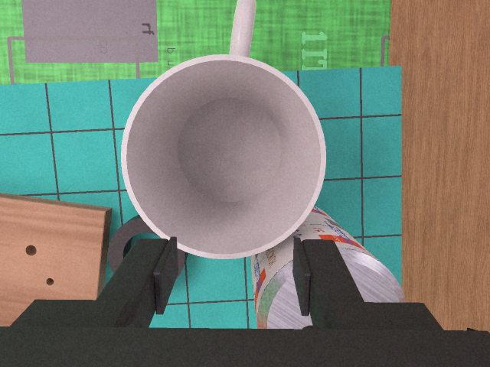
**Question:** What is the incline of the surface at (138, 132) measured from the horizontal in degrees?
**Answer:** 88°.

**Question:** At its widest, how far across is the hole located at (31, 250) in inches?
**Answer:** 0.3 in.

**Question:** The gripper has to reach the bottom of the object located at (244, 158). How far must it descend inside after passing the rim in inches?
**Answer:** 4.0 in.

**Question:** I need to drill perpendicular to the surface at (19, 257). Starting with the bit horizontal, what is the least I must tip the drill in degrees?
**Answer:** 90°.

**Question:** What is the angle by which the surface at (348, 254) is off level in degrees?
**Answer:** 45°.

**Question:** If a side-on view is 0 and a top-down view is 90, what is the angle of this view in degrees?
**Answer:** 83°.

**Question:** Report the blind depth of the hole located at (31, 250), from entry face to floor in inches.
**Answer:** 0.3 in.

